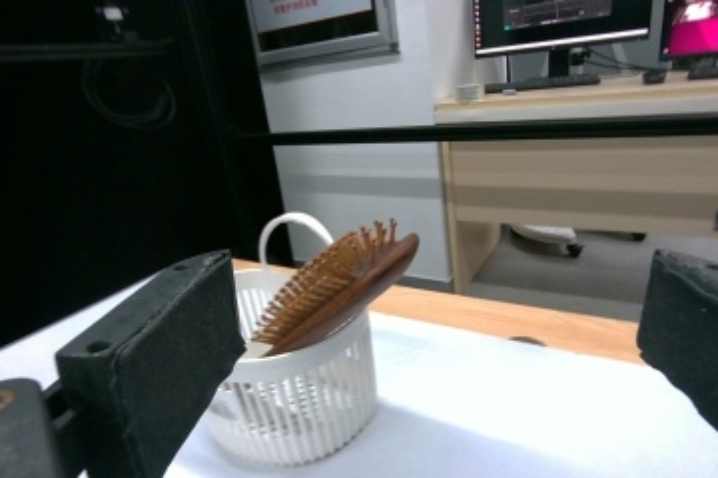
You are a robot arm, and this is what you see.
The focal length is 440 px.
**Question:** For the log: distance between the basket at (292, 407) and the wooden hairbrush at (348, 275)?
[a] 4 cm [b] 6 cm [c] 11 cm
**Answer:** [c]

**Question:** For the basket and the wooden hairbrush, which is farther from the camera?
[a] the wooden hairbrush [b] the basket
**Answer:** [b]

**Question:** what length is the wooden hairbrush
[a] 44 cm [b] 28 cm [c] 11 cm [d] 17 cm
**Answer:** [c]

